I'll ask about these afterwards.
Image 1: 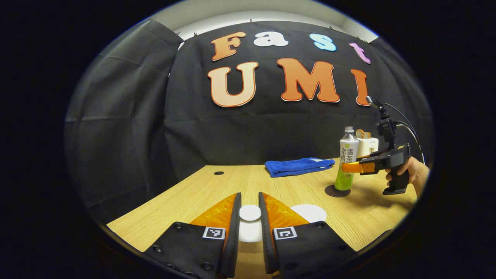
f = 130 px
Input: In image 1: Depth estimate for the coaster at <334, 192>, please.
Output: Roughly 31.3 centimetres.
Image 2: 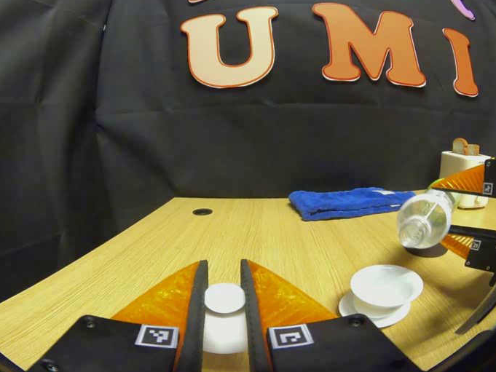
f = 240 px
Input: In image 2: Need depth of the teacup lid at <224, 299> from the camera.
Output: 10.5 centimetres or so.
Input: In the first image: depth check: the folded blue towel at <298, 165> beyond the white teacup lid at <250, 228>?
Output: Yes.
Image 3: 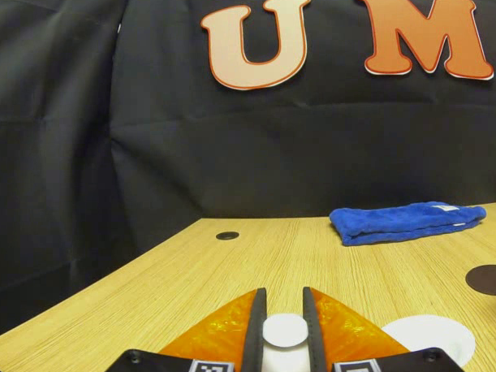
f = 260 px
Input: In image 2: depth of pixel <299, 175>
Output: 72.9 centimetres or so.
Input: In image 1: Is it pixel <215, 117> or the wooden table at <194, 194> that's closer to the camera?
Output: The wooden table at <194, 194> is the nearer one.
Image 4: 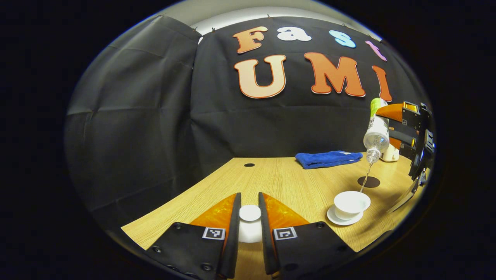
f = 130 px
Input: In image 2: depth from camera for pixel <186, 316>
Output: The camera is 8.6 centimetres from pixel <186, 316>.
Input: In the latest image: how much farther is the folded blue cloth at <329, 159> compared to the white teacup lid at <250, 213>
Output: My estimate is 42.3 centimetres.
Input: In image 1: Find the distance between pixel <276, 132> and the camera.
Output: Close to 69.1 centimetres.
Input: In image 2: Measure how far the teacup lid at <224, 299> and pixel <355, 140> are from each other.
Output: They're about 69.2 centimetres apart.
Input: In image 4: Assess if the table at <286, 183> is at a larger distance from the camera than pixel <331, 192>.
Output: Yes.
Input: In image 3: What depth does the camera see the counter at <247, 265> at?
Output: 46.4 centimetres from the camera.
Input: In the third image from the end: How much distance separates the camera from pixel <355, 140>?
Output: 66.3 centimetres or so.
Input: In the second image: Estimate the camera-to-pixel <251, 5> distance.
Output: Around 55.7 centimetres.
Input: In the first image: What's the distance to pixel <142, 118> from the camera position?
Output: Maybe 47.1 centimetres.
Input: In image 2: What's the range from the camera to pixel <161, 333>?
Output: I'd estimate 6.5 centimetres.
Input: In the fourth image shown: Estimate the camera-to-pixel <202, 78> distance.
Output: It's 70.6 centimetres away.
